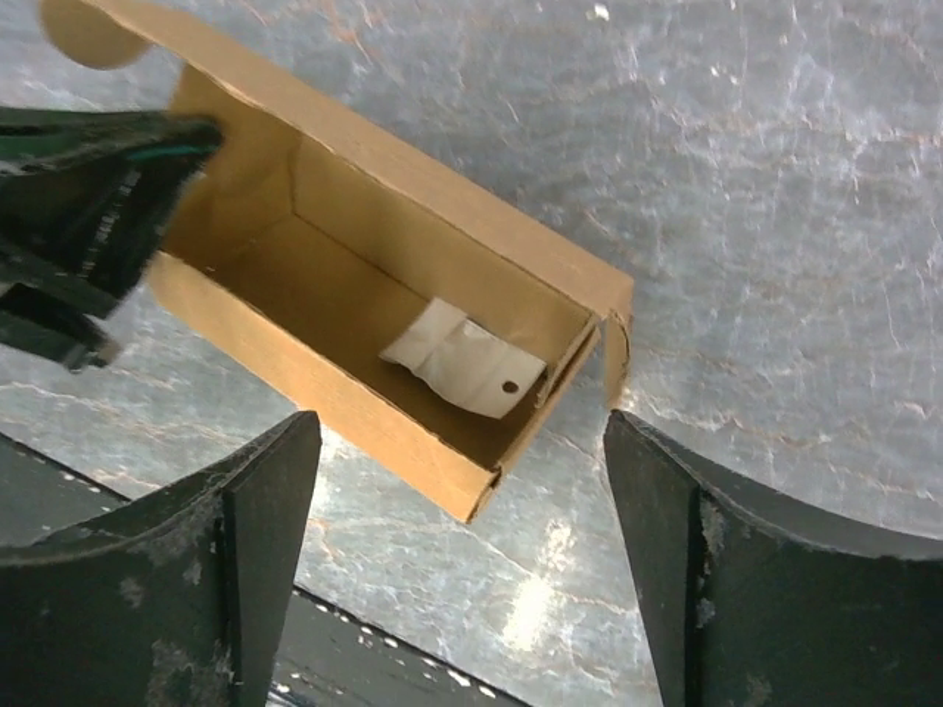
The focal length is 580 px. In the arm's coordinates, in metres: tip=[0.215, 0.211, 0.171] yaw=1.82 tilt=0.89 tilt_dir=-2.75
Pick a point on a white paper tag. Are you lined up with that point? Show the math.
White paper tag: pixel (476, 371)
Spot straight below the gripper: (507, 390)
Gap right in the picture ≈ -0.015 m
Gap up in the picture ≈ 0.009 m
Picture right, in the arm's axes = (cos(yaw), sin(yaw)) = (cos(1.82), sin(1.82)) = (-0.247, 0.969)
Picture up, in the arm's axes = (-sin(yaw), cos(yaw)) = (-0.969, -0.247)
Move = gap right × picture right + gap up × picture up = -0.015 × (-0.247, 0.969) + 0.009 × (-0.969, -0.247) = (-0.005, -0.017) m
Target = tip + move = (0.215, 0.211) + (-0.005, -0.017) = (0.210, 0.194) m
Length of the move = √((-0.005)² + (-0.017)²) = 0.018 m
Lined up (within 0.02 m)? 0.018 < 0.02, so yes
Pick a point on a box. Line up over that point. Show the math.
Box: pixel (318, 234)
Spot straight below the gripper: (507, 390)
Gap right in the picture ≈ -0.102 m
Gap up in the picture ≈ 0.081 m
Picture right, in the arm's axes = (cos(yaw), sin(yaw)) = (cos(1.82), sin(1.82)) = (-0.247, 0.969)
Picture up, in the arm's axes = (-sin(yaw), cos(yaw)) = (-0.969, -0.247)
Move = gap right × picture right + gap up × picture up = -0.102 × (-0.247, 0.969) + 0.081 × (-0.969, -0.247) = (-0.053, -0.119) m
Target = tip + move = (0.215, 0.211) + (-0.053, -0.119) = (0.162, 0.092) m
Length of the move = √((-0.053)² + (-0.119)²) = 0.130 m
Already lined up (within 0.02 m)? 0.130 ≥ 0.02, so no
